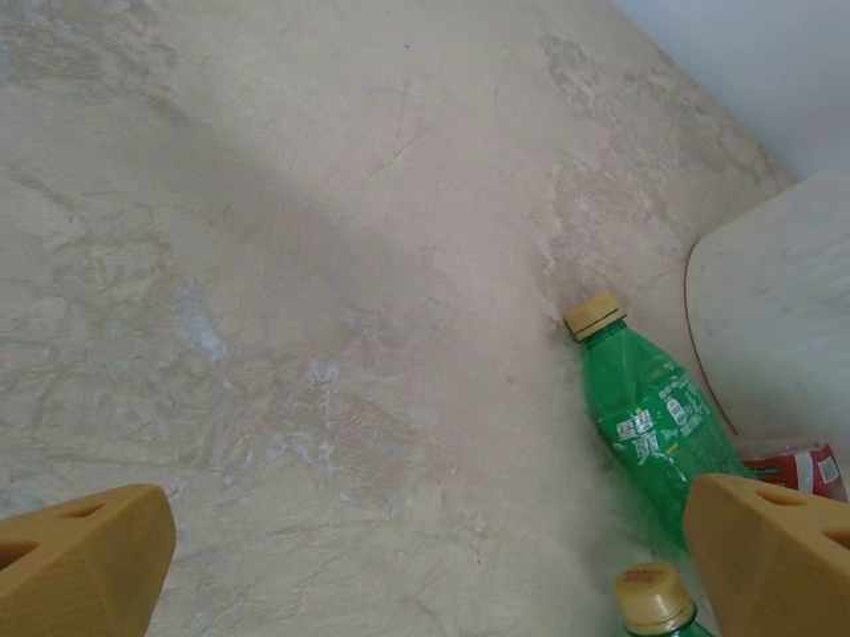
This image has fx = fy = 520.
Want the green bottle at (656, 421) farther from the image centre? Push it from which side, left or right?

Left.

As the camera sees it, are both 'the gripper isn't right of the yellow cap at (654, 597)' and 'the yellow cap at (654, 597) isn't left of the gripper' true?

Yes.

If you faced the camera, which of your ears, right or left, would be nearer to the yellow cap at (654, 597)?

Left.

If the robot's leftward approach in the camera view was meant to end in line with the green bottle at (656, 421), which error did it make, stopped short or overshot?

Overshot.

